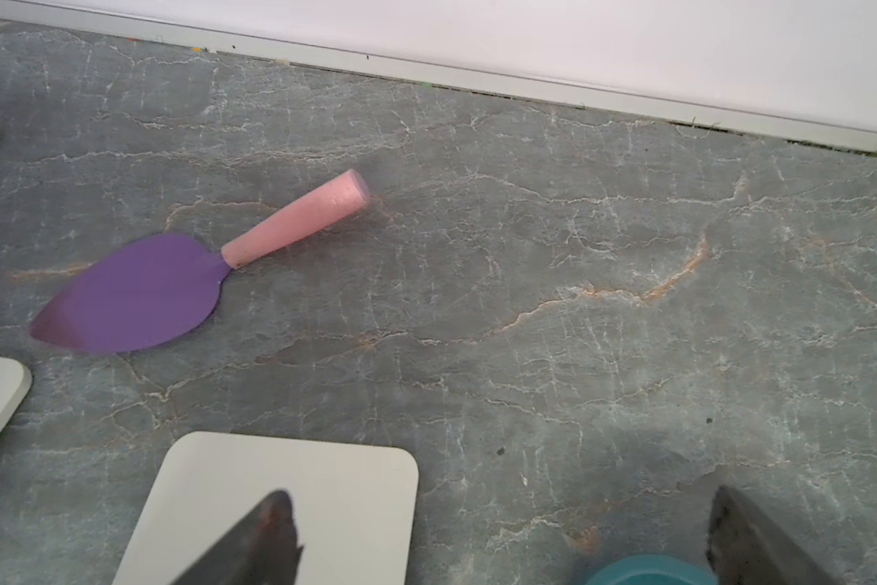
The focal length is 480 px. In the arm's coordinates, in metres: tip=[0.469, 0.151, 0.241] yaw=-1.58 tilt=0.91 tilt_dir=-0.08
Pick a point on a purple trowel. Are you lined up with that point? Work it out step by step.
Purple trowel: at (146, 292)
Going straight down, the gripper lands at: (468, 505)
Gap right in the picture ≈ -0.214 m
Gap up in the picture ≈ 0.115 m
Picture right, in the arm's axes = (cos(yaw), sin(yaw)) = (cos(-1.58), sin(-1.58)) = (-0.009, -1.000)
Picture up, in the arm's axes = (-sin(yaw), cos(yaw)) = (1.000, -0.009)
Move = gap right × picture right + gap up × picture up = -0.214 × (-0.009, -1.000) + 0.115 × (1.000, -0.009) = (0.117, 0.213) m
New position = tip + move = (0.469, 0.151) + (0.117, 0.213) = (0.586, 0.364) m
Distance to move = √(0.117² + 0.213²) = 0.243 m
Lined up (within 0.02 m)? 0.243 ≥ 0.02, so no
